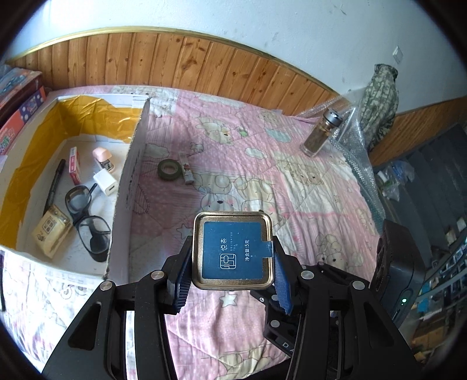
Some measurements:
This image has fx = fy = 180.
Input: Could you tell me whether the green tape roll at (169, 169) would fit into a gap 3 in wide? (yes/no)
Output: Yes
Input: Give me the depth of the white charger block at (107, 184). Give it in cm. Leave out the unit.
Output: 24.6
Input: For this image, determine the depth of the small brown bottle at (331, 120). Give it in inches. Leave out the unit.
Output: 18.3
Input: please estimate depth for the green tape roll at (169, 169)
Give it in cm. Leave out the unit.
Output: 32.9
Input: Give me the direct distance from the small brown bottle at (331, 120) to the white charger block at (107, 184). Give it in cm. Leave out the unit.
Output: 59.9
